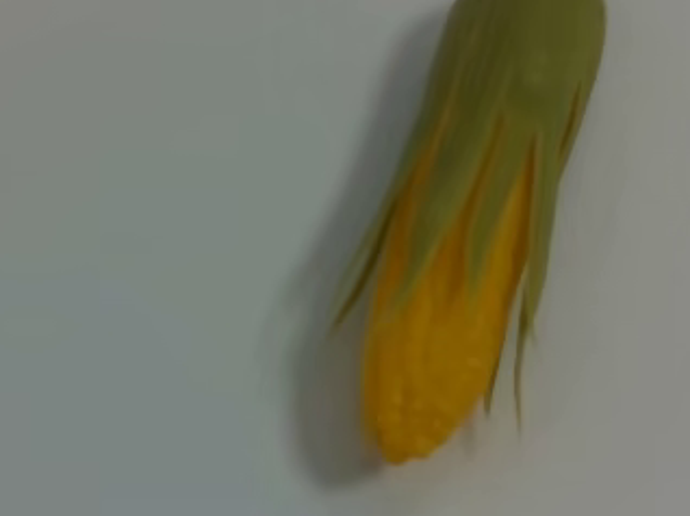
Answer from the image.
Along the camera's viewing axis, the surface at (285, 406) is 398 mm out.
Along the camera's viewing axis, the surface at (198, 83) is 462 mm out.
Along the camera's viewing axis, the surface at (593, 332) is 414 mm out.
Along the camera's viewing axis, the surface at (37, 107) is 457 mm out.
Along the camera's viewing axis, the surface at (118, 1) is 480 mm out.
Along the camera's viewing axis, the surface at (311, 220) is 435 mm out.
